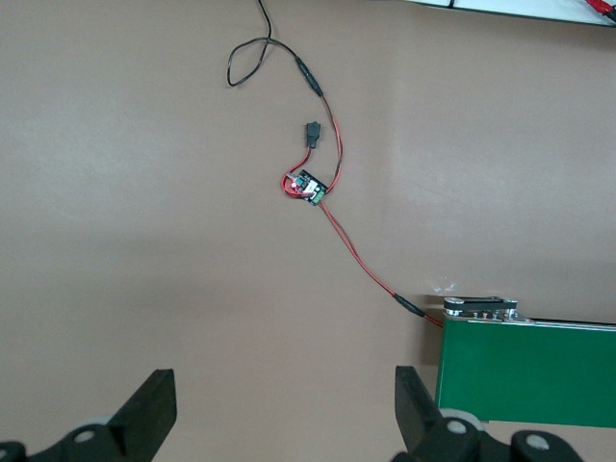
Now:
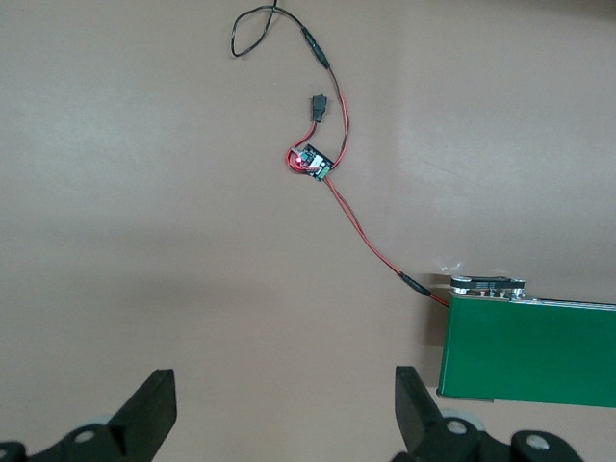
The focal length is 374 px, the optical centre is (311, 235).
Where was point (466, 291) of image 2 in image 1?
[459, 312]
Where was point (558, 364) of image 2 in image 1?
[552, 384]
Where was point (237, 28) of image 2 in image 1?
[232, 59]
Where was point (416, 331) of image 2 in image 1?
[411, 352]
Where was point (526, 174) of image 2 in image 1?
[516, 196]
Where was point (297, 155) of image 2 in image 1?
[292, 180]
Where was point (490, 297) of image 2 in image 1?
[483, 319]
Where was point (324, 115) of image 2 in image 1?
[318, 141]
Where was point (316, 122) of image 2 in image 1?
[310, 148]
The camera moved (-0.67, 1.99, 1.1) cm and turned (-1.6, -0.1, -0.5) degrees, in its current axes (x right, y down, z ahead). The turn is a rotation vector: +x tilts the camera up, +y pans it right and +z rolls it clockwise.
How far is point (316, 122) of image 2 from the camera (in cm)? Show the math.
Same point in image 1: (310, 148)
Lens distortion: small
Without the rotation = (310, 148) rotated by (1.6, 0.1, 0.5) degrees = (311, 137)
Shift in y = 137 - 122 = 15 px
Pixels from centre = 137 - 235 = -98 px
Depth = (focal length · move down - pixels from centre · move ahead) / shift = (374 · 1.99 - (-98) · 1.1) / 15 = (744.26 - (-107.8)) / 15 = 852.06 / 15 = 56.8 cm
